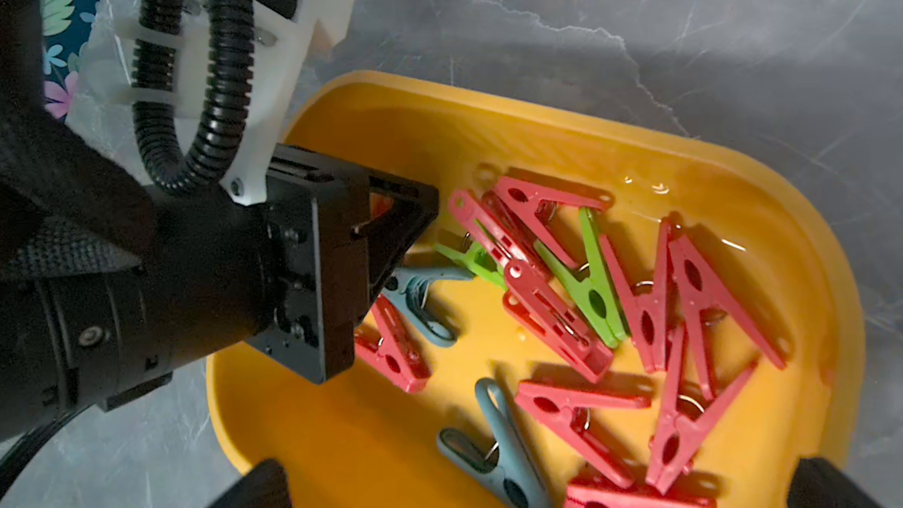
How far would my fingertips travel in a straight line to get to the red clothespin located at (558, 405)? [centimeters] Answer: 11.3
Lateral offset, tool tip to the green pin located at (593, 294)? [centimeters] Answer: right: 2.7
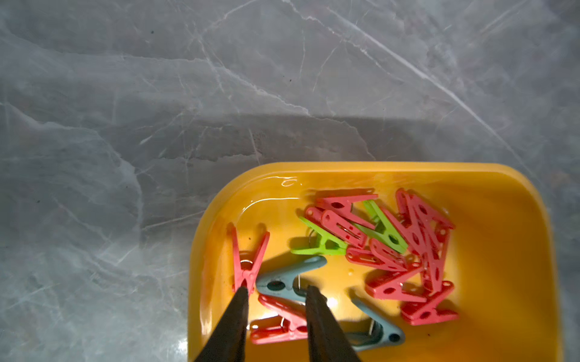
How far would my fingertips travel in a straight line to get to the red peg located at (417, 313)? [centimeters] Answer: 15.9
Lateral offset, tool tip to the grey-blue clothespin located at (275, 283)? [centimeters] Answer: left: 0.5
